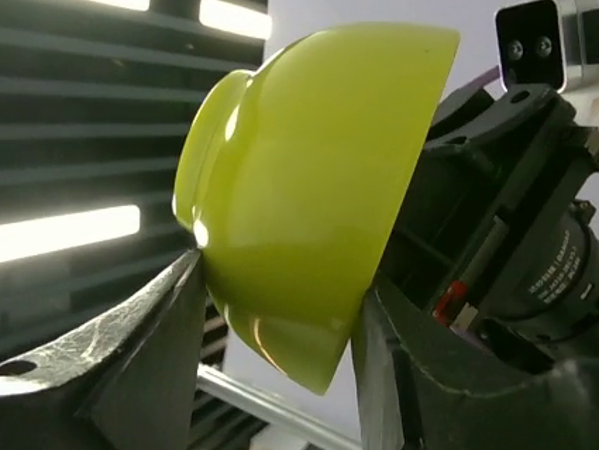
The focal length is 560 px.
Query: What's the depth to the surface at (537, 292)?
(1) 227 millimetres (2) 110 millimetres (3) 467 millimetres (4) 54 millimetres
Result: 1
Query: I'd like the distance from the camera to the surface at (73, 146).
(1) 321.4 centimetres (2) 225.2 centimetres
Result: 2
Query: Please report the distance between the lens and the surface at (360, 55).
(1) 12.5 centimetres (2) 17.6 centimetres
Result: 1
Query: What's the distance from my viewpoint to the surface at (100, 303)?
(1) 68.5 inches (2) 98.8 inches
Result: 2
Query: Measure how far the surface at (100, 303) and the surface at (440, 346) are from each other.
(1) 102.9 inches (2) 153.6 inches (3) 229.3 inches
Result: 1
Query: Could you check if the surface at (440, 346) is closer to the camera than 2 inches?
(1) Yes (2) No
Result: 2
